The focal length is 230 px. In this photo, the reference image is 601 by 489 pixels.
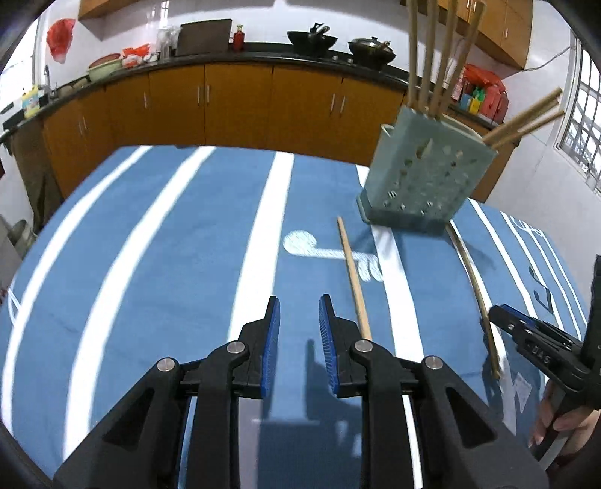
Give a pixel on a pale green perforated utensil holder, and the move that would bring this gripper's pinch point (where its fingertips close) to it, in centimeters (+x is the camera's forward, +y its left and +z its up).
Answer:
[424,176], offset (8.3, -13.2, 10.6)

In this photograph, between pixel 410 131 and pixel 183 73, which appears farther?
pixel 183 73

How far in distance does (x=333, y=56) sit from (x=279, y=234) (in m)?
1.413

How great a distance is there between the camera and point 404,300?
19.9 centimetres

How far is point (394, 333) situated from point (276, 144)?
4.389 feet

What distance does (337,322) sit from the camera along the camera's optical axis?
0.311 ft

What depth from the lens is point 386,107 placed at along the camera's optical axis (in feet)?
3.651

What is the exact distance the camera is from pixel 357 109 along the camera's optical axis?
1.136 meters

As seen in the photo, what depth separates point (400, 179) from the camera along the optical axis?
0.721ft

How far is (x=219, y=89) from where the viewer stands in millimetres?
1014

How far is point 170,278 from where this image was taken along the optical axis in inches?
6.97

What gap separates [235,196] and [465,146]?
263mm

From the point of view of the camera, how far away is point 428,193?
23.0cm

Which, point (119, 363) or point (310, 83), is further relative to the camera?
point (310, 83)

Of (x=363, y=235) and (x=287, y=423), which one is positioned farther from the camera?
(x=363, y=235)

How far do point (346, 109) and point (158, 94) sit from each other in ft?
3.662

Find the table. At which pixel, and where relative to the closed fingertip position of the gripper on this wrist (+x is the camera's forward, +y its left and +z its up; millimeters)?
[150,245], offset (65, 148, 34)

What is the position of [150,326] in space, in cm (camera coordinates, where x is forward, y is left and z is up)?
(14.4, 11.6, -6.3)

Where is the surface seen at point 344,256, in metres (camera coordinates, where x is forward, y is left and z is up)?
(0.225, -0.044, -0.012)
